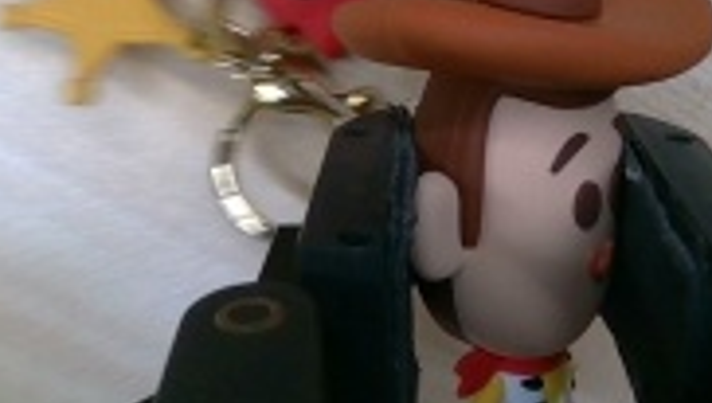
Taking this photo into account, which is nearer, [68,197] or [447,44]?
[447,44]

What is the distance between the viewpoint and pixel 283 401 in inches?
2.52

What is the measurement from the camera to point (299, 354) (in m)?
0.069

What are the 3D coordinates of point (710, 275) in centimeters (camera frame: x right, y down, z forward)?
(3.1, 0.6, 7.2)

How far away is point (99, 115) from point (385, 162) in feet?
0.207

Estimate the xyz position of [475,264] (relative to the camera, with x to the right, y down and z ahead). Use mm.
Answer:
(13, 7, 92)

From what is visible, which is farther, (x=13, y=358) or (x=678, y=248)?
(x=13, y=358)

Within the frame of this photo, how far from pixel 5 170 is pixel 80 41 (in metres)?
0.026

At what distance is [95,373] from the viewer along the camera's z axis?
141mm

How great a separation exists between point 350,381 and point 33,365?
80 millimetres

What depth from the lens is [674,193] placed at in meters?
0.082

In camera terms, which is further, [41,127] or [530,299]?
[41,127]

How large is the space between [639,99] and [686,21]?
0.163 ft

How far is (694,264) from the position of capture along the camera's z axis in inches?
2.92

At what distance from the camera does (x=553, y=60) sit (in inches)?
3.16

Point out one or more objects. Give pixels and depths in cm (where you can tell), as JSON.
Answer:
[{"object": "yellow star", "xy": [99, 1], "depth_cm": 12.5}, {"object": "gold chain", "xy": [299, 84]}]

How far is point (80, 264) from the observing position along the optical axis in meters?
0.139

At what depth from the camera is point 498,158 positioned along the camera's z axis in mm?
89
